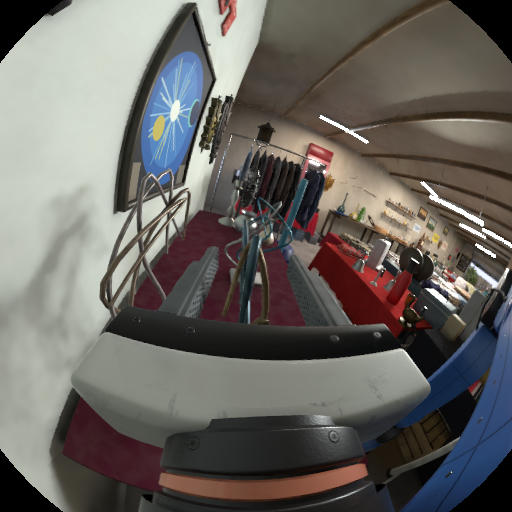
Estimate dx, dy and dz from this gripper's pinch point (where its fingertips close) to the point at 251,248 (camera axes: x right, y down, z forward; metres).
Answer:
(-0.001, -0.011, -0.060)

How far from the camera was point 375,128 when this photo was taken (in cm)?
246.1

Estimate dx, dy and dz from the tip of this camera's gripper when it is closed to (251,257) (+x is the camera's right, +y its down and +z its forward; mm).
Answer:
(-1, -4, -63)

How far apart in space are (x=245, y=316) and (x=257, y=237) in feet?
0.245

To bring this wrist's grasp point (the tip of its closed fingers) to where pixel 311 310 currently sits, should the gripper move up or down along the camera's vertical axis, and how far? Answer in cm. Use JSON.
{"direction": "down", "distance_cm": 3.1}

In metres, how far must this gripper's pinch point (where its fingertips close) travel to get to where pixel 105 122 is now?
0.364

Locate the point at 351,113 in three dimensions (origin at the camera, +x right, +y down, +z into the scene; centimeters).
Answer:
(161.5, -241.0, 236.1)

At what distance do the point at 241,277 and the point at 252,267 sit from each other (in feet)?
0.504

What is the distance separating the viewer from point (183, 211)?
1132 millimetres

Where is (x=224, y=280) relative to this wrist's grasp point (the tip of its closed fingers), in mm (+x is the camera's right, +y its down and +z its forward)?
(-121, 90, 538)

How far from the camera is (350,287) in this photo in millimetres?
1439

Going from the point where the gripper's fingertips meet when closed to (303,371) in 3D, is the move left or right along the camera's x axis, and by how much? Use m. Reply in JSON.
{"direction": "right", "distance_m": 0.018}

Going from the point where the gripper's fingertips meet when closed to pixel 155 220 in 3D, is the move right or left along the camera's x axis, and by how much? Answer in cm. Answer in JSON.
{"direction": "left", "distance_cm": 15.1}

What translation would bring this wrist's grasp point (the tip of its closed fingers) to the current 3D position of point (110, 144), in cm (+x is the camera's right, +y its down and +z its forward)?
(-28.3, -22.4, 5.0)

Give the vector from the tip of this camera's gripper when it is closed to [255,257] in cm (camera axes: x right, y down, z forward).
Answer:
(0.2, -0.4, -6.3)

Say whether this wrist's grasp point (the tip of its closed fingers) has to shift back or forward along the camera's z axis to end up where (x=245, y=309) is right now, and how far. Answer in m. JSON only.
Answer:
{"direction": "back", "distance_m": 0.042}

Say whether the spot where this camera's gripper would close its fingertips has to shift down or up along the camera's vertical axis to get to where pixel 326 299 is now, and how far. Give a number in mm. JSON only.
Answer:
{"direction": "down", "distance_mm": 24}

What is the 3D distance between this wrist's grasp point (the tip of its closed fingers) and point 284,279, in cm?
71.2

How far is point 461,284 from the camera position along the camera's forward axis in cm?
205.3
